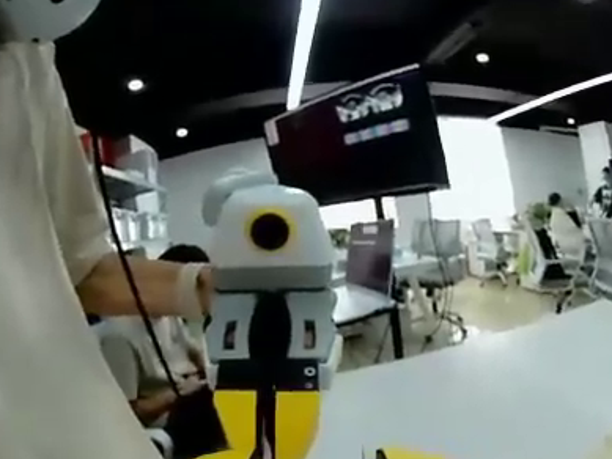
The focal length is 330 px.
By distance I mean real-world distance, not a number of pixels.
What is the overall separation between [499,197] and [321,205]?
16.777ft

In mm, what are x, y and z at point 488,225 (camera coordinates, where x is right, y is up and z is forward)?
(2587, 155, 4273)

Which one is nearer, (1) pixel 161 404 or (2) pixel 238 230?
(2) pixel 238 230

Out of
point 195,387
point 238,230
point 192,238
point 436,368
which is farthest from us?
point 192,238

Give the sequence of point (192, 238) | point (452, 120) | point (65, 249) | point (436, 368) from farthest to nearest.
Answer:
1. point (452, 120)
2. point (192, 238)
3. point (436, 368)
4. point (65, 249)

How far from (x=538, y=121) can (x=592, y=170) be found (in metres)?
1.406

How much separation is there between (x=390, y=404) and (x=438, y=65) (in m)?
4.293

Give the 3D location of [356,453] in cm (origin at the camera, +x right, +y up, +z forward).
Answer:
(8.0, -35.5, 44.1)

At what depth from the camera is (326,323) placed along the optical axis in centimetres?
18.1

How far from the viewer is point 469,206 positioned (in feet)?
16.507

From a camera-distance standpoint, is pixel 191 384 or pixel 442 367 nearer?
pixel 442 367

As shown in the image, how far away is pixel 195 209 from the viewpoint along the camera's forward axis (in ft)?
15.703

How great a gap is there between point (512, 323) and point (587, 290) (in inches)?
39.56

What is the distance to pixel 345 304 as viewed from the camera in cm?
102.5

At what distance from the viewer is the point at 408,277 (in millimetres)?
2313

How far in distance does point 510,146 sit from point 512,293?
2.976 metres

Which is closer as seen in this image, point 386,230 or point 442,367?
point 442,367

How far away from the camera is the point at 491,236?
13.724 feet

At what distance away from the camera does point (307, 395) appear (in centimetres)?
13.5

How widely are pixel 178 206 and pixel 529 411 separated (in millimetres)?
5003

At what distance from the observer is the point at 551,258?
2047 mm

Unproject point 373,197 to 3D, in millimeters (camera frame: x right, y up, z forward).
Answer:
(195, 97, 958)

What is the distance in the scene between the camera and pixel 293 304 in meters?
0.194
